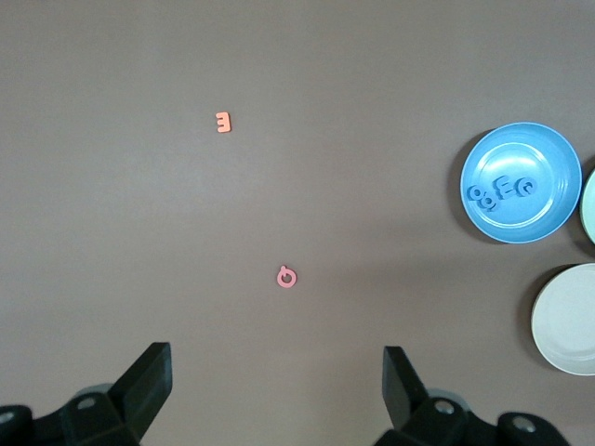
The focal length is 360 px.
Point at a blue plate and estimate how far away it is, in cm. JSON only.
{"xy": [522, 177], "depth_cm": 60.0}
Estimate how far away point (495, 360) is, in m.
0.639
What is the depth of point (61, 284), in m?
0.632
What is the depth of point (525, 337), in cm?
63.5
